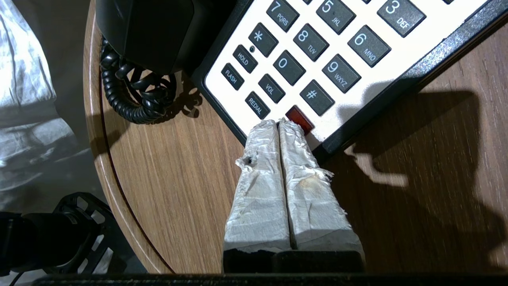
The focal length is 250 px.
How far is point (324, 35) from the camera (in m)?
0.111
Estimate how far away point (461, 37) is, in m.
0.088
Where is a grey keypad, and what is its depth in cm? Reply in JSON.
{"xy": [309, 41], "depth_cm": 11.4}
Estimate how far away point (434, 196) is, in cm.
13.5
